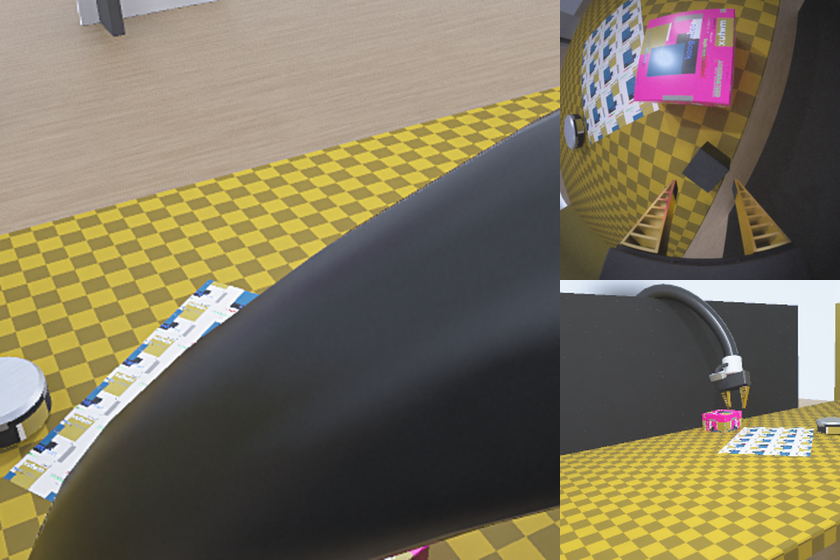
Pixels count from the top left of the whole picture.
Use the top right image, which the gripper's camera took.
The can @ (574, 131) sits 8 inches from the camera.
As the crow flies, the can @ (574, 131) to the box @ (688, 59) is 11 inches.
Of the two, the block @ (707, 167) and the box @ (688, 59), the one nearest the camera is the box.
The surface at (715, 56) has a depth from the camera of 3 inches.
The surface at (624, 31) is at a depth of 6 inches.
